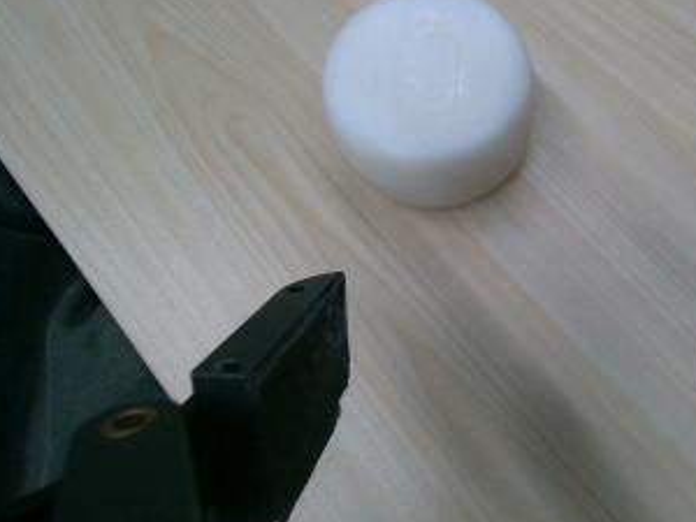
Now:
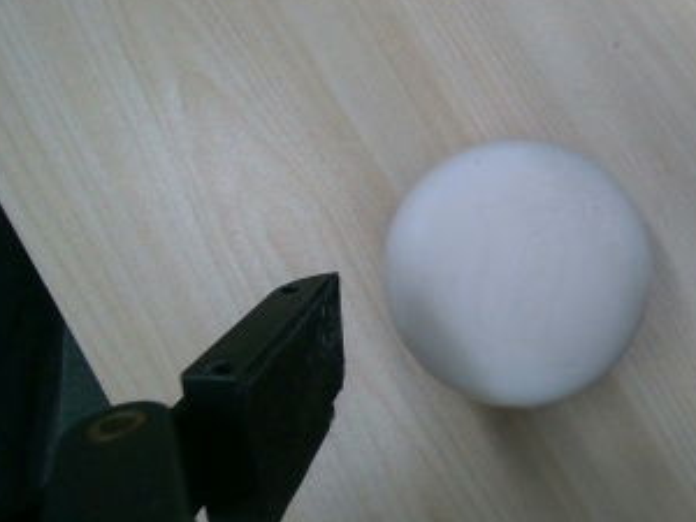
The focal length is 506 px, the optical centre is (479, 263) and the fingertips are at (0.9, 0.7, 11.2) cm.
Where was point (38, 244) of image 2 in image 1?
[45, 196]
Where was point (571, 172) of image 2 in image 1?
out of view
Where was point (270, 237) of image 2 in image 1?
[234, 140]
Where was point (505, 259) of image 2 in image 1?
[412, 60]
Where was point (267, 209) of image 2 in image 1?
[228, 119]
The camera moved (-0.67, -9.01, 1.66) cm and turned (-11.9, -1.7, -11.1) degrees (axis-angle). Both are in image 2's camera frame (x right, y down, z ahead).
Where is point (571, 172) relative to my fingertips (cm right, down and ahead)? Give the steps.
Same point in image 1: out of view, so can't triangulate
Depth by eye ≈ 11.9 cm
Right of the camera = (x - centre x) * depth / focal length = (571 - 479) * 11.9 / 506 = 2.2 cm
Down from the camera = (y - centre y) * depth / focal length = (172 - 263) * 11.9 / 506 = -2.1 cm
From the fingertips = (right, down, depth) - fingertips = (2.2, -2.1, 11.9) - (0.9, 0.7, 11.2) = (1.3, -2.8, 0.7) cm
Between the fingers? no
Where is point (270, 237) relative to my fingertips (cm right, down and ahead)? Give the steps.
Same point in image 1: (234, 140)
Lens distortion: small
Without the rotation = (234, 140) rotated by (11.9, 1.7, 11.1) degrees = (273, -24)
Shift in y = -24 - 237 = -261 px
Pixels from centre = -24 - 263 = -287 px
Depth = (focal length * move down - pixels from centre * move ahead) / shift = (506 * (-9.01) - (-287) * 1.66) / (-261) = (-4559.06 - (-476.42)) / (-261) = -4082.64 / (-261) = 15.6 cm
Right of the camera = (x - centre x) * depth / focal length = (270 - 479) * 15.6 / 506 = -6.4 cm
Down from the camera = (y - centre y) * depth / focal length = (237 - 263) * 15.6 / 506 = -0.8 cm
From the fingertips = (right, down, depth) - fingertips = (-6.4, -0.8, 15.6) - (0.9, 0.7, 11.2) = (-7.3, -1.5, 4.4) cm
Between the fingers? no
